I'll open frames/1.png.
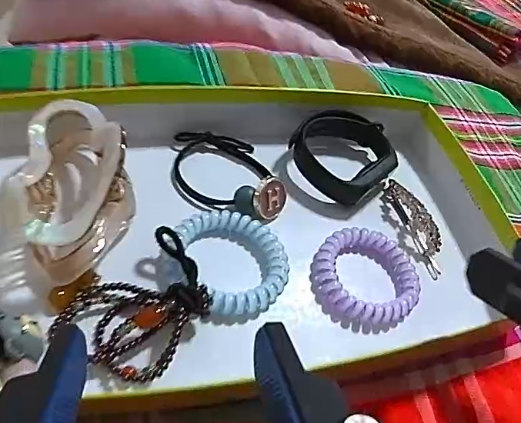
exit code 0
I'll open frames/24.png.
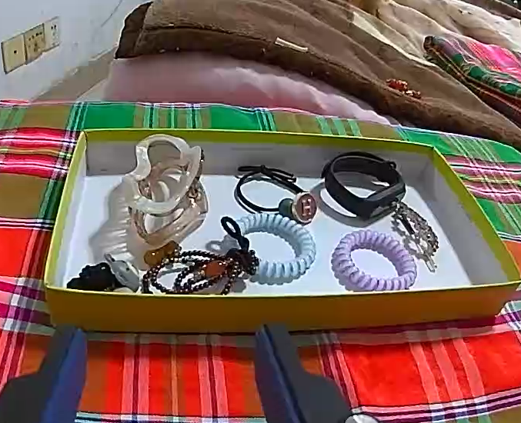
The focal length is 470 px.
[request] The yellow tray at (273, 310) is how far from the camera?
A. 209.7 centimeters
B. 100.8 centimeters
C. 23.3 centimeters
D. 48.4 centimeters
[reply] C
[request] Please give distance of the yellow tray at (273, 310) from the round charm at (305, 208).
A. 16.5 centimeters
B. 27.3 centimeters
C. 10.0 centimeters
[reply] C
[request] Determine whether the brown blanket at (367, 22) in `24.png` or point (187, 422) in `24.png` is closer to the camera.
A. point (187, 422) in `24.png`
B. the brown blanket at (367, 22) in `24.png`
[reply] A
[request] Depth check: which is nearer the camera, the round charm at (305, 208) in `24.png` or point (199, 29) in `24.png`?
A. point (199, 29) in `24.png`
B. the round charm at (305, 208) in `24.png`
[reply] B
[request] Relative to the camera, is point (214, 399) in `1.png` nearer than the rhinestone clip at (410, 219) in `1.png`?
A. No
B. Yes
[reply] B
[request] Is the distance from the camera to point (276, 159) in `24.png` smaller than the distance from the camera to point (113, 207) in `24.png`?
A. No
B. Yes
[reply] A
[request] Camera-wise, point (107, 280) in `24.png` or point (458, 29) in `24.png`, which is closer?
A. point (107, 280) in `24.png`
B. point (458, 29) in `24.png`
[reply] A
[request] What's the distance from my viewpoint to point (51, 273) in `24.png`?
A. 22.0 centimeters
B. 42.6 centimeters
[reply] A
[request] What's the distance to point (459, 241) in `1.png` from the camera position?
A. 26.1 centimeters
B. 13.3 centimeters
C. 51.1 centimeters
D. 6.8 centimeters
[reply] A
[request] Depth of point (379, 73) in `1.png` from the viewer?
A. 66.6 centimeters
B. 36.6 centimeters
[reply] B
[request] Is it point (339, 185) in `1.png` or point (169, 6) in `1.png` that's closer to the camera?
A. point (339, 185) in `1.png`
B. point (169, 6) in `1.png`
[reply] A
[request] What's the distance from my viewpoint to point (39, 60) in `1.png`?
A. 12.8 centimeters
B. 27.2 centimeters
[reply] B
